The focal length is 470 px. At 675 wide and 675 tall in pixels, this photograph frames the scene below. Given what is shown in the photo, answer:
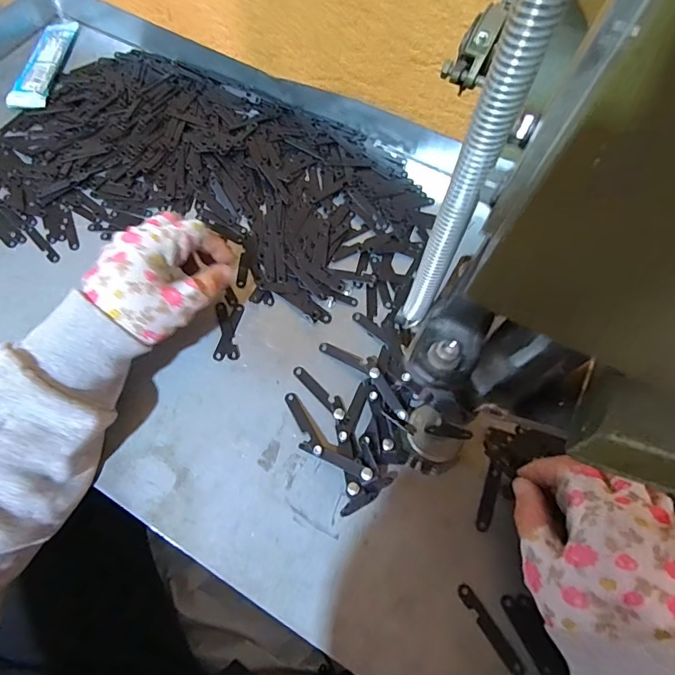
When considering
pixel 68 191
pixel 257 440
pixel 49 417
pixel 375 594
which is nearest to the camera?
pixel 49 417

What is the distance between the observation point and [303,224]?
415 millimetres

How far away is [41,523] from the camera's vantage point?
284 mm

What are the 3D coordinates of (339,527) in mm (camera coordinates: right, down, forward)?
(-1, 127, 322)

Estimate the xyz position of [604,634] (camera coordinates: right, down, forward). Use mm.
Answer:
(125, 141, 249)

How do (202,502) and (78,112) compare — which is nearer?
(202,502)

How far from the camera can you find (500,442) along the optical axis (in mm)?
358

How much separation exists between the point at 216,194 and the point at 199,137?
68mm

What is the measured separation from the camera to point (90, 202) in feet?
1.34

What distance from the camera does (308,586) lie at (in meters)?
0.31

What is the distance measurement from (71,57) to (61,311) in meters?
0.39

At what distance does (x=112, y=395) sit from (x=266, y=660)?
394mm

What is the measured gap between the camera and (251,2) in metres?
1.23

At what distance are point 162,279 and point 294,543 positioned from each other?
0.649 feet

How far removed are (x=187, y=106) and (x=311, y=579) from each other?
444mm

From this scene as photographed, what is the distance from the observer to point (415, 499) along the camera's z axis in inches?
13.10

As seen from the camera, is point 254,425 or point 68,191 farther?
point 68,191

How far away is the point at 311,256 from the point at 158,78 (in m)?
0.28

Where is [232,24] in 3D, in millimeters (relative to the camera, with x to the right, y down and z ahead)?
(-313, -918, 1292)

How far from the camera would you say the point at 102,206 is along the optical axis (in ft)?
1.34

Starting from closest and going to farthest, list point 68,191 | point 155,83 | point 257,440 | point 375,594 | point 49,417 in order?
point 49,417, point 375,594, point 257,440, point 68,191, point 155,83

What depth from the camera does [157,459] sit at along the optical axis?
327 mm

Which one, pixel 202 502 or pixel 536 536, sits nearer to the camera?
pixel 536 536
